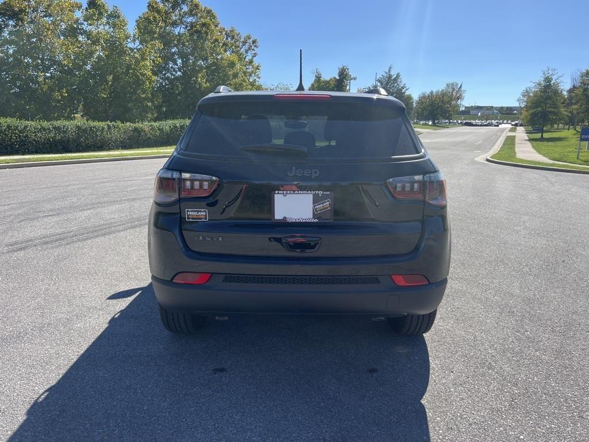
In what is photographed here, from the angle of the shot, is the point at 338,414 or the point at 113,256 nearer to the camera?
the point at 338,414

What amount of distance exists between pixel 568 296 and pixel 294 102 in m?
3.37

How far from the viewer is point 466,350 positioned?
3.30 m

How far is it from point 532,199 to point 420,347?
816 cm

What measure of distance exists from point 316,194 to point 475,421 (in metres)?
1.55

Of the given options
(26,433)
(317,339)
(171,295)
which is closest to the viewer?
(26,433)

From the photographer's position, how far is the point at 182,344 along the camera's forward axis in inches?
132

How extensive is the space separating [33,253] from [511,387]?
5.38 metres

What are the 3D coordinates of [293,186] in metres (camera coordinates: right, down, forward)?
(-0.01, -0.21, 2.68)

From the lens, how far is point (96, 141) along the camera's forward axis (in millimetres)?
22266

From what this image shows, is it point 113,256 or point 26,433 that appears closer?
point 26,433

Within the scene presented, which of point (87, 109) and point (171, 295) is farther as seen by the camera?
point (87, 109)

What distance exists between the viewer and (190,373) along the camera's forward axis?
9.69ft

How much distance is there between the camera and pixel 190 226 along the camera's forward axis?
274 cm

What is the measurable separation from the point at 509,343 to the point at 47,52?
3024cm

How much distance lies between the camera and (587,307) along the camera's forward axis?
13.5 ft

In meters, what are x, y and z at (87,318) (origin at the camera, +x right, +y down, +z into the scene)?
(-1.72, 0.81, 3.73)

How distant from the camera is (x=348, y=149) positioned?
2.83 m

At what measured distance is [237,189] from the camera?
8.84ft

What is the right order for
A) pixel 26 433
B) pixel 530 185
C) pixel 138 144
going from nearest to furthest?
pixel 26 433, pixel 530 185, pixel 138 144

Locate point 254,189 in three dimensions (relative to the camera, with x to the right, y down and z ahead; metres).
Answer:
(-0.24, -0.19, 2.69)

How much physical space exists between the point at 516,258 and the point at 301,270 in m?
4.02

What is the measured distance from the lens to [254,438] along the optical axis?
2332 mm
